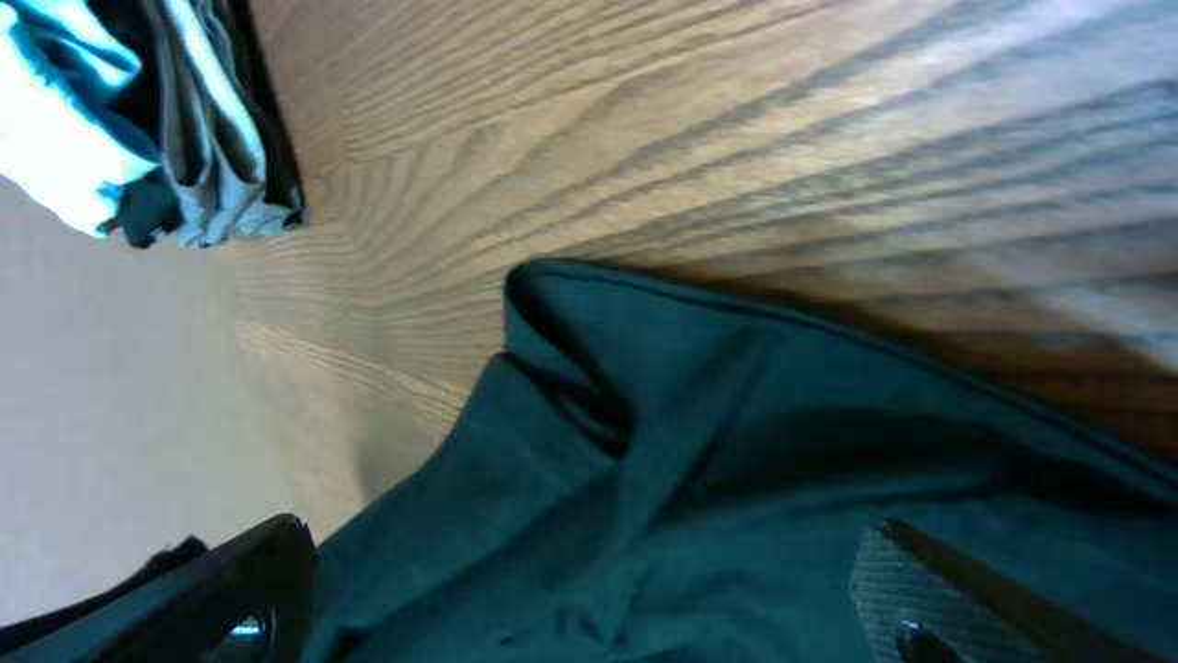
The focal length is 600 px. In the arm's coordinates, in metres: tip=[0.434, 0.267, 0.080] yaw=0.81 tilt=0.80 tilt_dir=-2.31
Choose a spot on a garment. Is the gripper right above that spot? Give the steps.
Garment: pixel (696, 431)
Going straight down, the gripper lands at: (833, 366)
Offset right in the image: about -0.036 m
Offset up in the image: about -0.037 m
Image right, in the arm's axes = (cos(yaw), sin(yaw)) = (cos(0.81), sin(0.81)) = (0.689, 0.724)
Image up, in the arm's axes = (-sin(yaw), cos(yaw)) = (-0.724, 0.689)
Move = offset right * image right + offset up * image up = -0.036 * (0.689, 0.724) + (-0.037) * (-0.724, 0.689) = (0.002, -0.052) m
New position = tip + move = (0.434, 0.267) + (0.002, -0.052) = (0.436, 0.215) m
Distance to move = sqrt(0.002^2 + (-0.052)^2) = 0.052 m
Lined up (within 0.02 m)? 0.052 >= 0.02, so no
